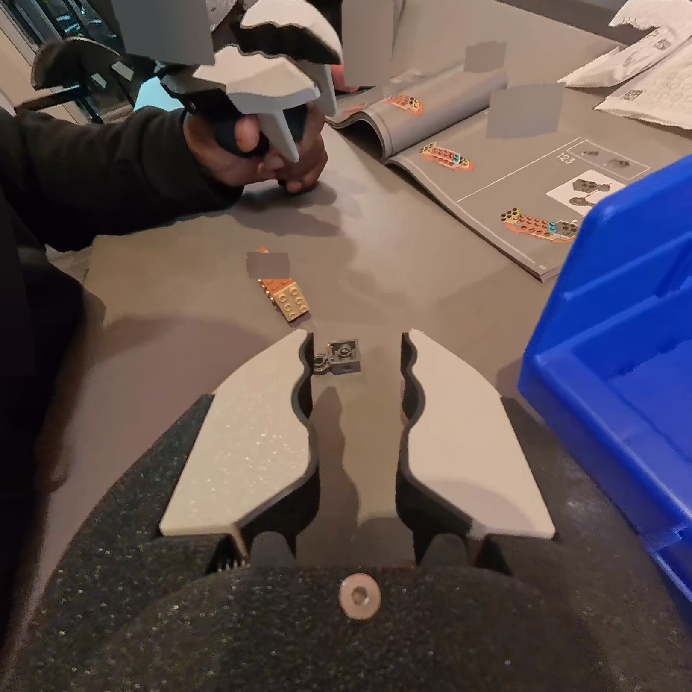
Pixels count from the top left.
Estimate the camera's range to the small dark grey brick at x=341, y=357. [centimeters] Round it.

Approx. 20 centimeters

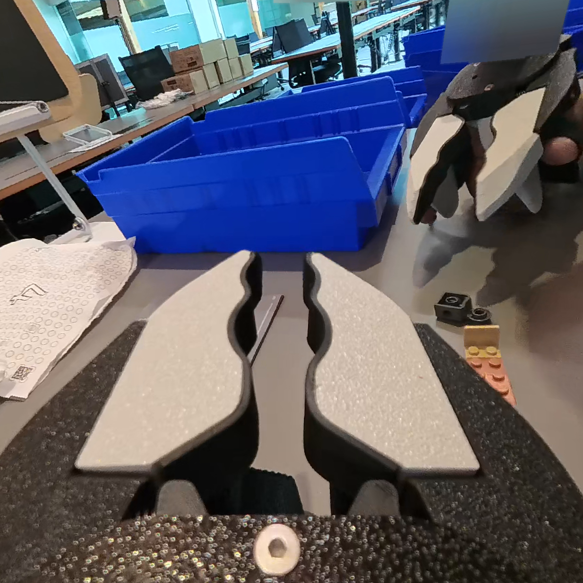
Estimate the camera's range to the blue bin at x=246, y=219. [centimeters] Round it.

Approx. 35 centimeters

